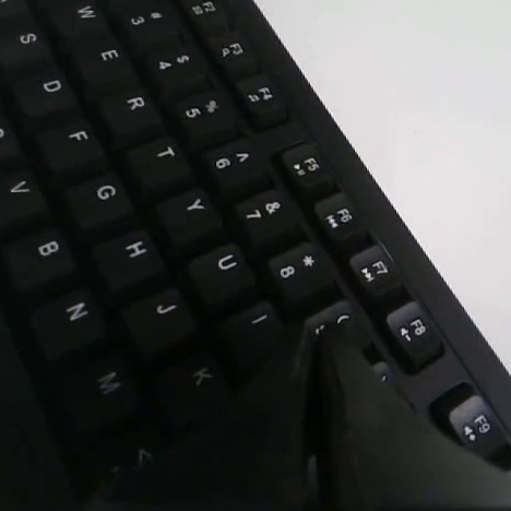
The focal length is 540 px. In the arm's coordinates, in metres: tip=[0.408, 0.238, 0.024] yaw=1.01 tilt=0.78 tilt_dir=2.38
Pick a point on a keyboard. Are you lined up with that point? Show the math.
Keyboard: pixel (168, 204)
Spot straight below the gripper: (301, 398)
Gap right in the image ≈ -0.037 m
Gap up in the image ≈ 0.050 m
Image right, in the arm's axes = (cos(yaw), sin(yaw)) = (cos(1.01), sin(1.01)) = (0.532, 0.847)
Image up, in the arm's axes = (-sin(yaw), cos(yaw)) = (-0.847, 0.532)
Move = gap right · image right + gap up · image up = -0.037 · (0.532, 0.847) + 0.050 · (-0.847, 0.532) = (-0.062, -0.005) m
Goal = tip + move = (0.408, 0.238) + (-0.062, -0.005) = (0.346, 0.233) m
Distance to move = √((-0.062)² + (-0.005)²) = 0.062 m
Lined up (within 0.02 m)? 0.062 ≥ 0.02, so no
